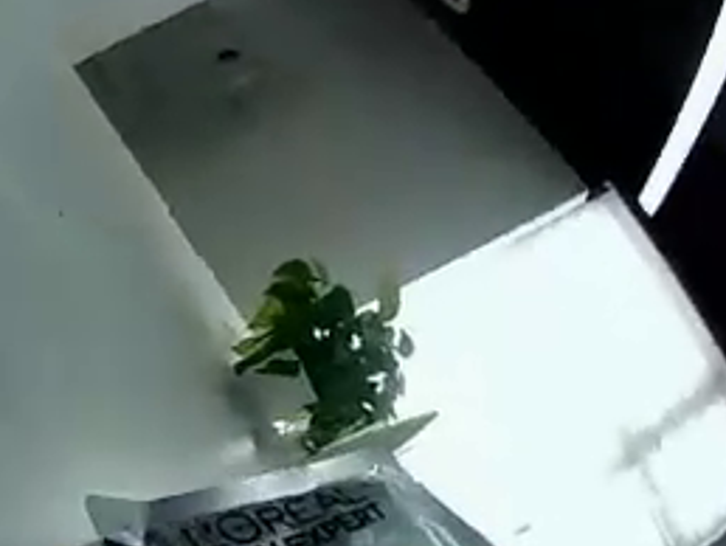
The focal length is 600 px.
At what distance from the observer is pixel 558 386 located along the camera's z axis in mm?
2589

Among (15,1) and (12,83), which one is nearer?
(12,83)

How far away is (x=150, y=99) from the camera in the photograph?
3220 mm

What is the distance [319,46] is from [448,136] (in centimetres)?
97.4

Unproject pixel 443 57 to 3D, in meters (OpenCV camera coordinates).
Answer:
(0.521, -1.251, 3.348)

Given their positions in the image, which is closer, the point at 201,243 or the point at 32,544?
the point at 32,544

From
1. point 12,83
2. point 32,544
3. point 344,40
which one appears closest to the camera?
point 32,544

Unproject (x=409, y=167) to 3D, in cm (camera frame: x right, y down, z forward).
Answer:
(24.9, -53.4, 301.9)

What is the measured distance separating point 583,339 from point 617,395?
12.21 inches

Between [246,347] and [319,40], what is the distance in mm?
2774

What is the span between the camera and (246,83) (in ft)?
10.69

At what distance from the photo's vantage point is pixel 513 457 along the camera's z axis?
8.097 ft

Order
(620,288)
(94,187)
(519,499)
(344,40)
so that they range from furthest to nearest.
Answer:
(344,40) → (620,288) → (519,499) → (94,187)

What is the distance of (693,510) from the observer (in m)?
2.31

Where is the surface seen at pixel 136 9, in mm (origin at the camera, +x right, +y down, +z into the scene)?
(-1037, -1312, 2558)

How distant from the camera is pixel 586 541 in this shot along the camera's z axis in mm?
2296

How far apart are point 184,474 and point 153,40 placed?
3.57 metres

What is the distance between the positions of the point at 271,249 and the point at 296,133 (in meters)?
0.69

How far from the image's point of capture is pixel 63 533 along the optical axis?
0.24 m

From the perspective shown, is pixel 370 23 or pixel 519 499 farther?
pixel 370 23

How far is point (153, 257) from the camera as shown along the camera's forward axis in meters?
0.84

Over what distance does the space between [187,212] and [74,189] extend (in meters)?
2.42

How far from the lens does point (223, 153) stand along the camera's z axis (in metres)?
3.06
